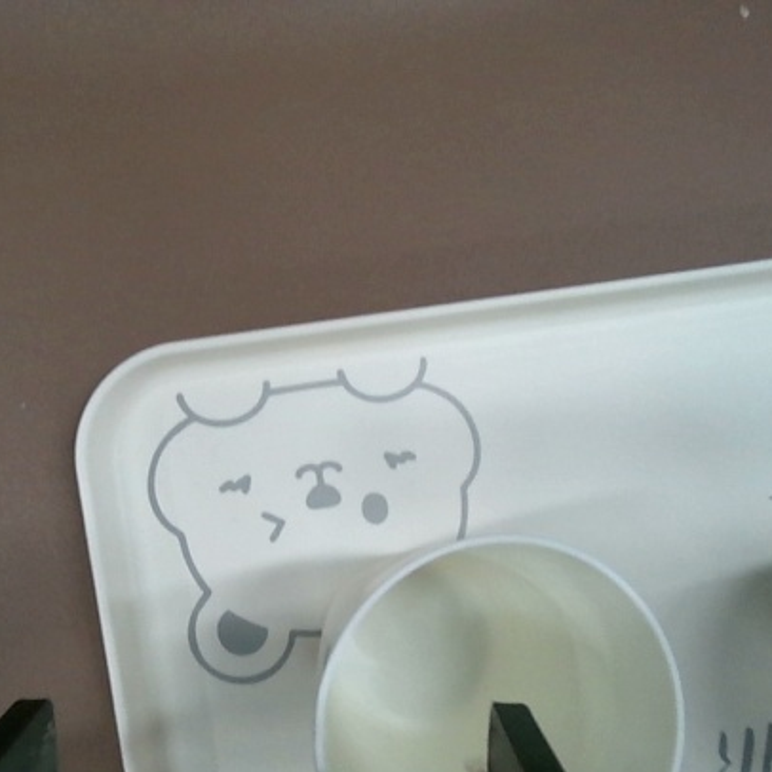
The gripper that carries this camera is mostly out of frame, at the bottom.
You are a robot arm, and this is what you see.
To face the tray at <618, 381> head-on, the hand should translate 10.8cm to the right and 8.2cm up.
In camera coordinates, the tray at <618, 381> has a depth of 23.8cm.
